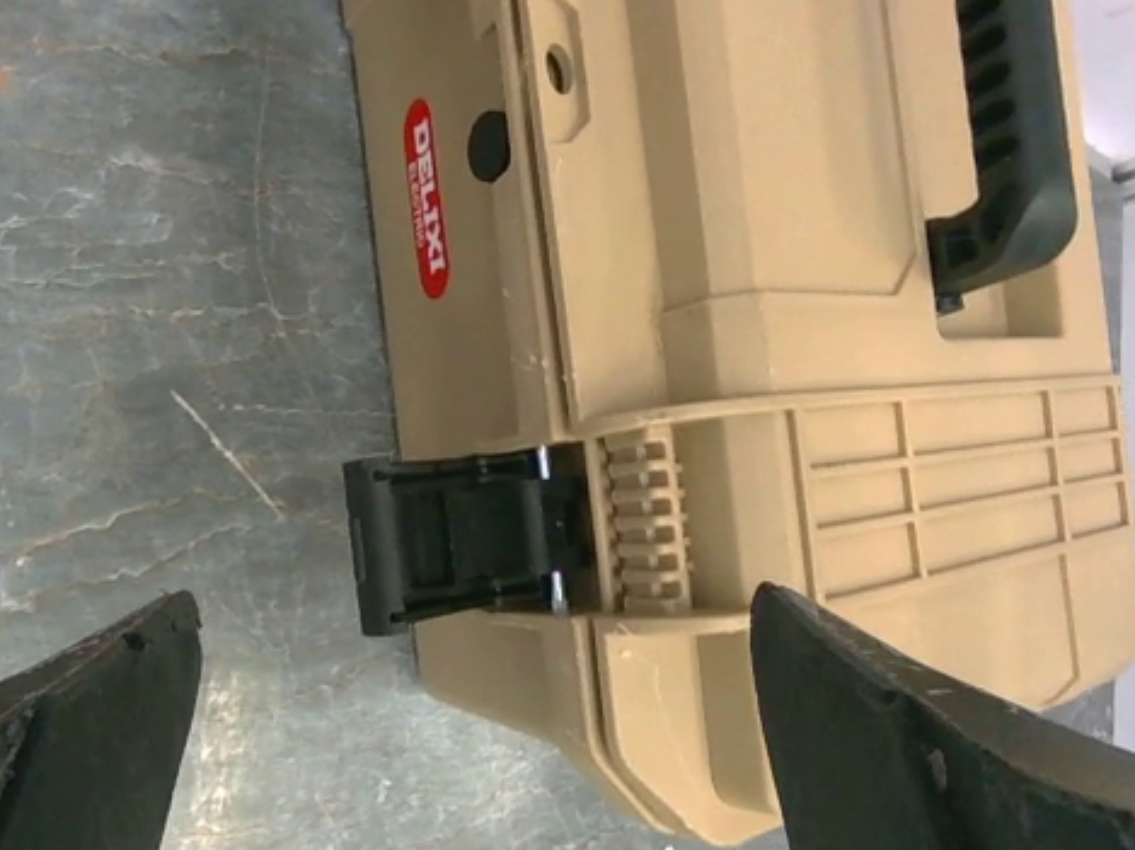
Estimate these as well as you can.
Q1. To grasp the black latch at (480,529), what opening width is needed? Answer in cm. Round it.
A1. Looks like 5 cm.

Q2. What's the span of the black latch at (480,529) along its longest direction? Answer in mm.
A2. Estimated 70 mm.

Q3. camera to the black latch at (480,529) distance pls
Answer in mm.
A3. Roughly 298 mm from the viewpoint.

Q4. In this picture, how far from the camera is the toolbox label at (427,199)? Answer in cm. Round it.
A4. Approximately 37 cm.

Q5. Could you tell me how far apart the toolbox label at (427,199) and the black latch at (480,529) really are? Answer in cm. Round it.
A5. They're about 15 cm apart.

